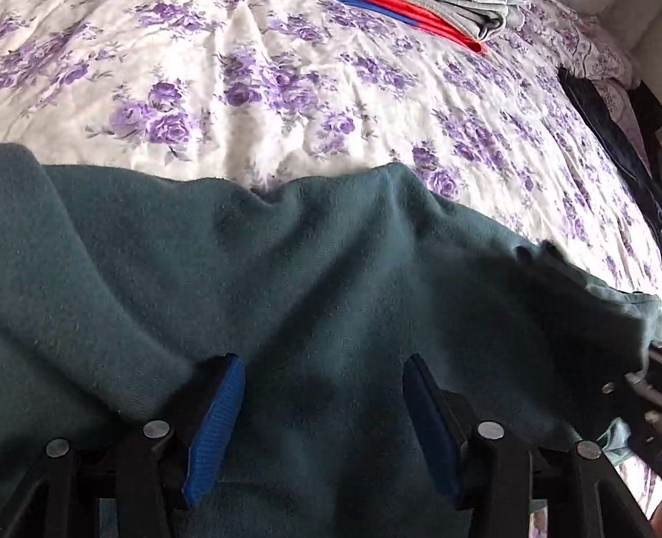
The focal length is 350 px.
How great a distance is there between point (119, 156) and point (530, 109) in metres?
0.410

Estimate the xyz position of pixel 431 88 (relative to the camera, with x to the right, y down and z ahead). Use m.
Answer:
(0.082, -0.147, 0.251)

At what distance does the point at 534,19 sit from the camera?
0.470 m

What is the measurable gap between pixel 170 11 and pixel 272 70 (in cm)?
8.8

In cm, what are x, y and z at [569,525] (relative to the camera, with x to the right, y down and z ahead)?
(5.1, 5.3, 4.6)

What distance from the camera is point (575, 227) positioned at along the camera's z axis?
0.251 m

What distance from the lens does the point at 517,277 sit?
0.173m

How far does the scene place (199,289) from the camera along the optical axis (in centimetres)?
11.1

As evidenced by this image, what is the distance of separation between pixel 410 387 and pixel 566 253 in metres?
0.198

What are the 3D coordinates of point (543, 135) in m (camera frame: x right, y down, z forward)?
(0.230, -0.145, 0.310)

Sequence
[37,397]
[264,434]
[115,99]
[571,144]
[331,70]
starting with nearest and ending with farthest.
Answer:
[37,397] → [264,434] → [115,99] → [331,70] → [571,144]

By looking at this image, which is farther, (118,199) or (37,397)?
(118,199)

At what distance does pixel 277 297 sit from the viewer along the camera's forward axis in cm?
12.3

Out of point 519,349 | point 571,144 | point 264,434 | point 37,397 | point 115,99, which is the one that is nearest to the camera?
point 37,397

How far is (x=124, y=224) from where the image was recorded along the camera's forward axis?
103 millimetres

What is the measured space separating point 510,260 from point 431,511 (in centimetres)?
13.5

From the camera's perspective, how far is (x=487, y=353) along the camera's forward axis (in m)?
0.152

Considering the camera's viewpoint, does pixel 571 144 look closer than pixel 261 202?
No

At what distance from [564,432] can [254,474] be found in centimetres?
15.8

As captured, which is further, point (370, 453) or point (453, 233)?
point (453, 233)

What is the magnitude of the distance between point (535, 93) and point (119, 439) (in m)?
0.533

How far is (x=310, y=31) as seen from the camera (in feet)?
0.759

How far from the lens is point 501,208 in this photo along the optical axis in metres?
0.215
